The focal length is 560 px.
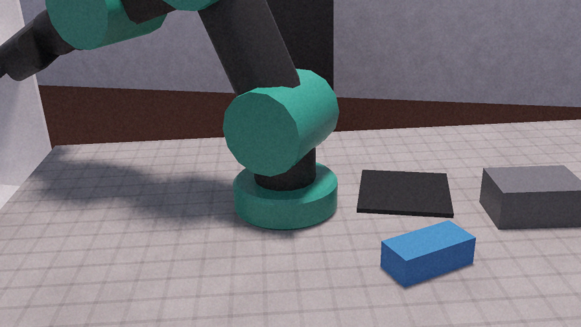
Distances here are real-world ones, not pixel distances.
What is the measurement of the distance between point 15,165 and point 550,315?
3.438ft

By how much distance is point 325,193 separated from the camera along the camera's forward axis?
57.2 centimetres

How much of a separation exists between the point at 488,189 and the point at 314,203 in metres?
0.183

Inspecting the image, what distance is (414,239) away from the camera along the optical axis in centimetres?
49.7

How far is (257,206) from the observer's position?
56.3 centimetres

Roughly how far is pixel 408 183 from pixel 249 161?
20.0 centimetres

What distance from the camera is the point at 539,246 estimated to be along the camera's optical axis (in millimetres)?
530

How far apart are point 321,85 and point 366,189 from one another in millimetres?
136

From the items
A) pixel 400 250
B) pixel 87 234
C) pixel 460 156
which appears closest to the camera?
pixel 400 250

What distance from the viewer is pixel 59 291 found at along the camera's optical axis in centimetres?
48.7

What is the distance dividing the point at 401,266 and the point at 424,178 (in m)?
0.208

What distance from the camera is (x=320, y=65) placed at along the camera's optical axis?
2.541m

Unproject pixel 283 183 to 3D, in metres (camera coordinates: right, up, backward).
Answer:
(-0.007, -0.020, -0.571)

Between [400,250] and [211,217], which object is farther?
[211,217]

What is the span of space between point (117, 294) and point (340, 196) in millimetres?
267

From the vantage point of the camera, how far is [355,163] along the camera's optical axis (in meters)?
0.719

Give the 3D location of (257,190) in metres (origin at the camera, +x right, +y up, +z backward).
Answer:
(-0.034, -0.028, -0.578)

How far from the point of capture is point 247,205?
1.876ft

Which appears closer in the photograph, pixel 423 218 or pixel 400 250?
pixel 400 250

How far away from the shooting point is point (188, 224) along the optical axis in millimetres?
587

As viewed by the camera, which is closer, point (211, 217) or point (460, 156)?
point (211, 217)

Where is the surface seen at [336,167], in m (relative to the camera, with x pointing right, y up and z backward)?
(0.059, -0.005, -0.710)

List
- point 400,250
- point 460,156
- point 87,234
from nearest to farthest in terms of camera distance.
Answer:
point 400,250
point 87,234
point 460,156
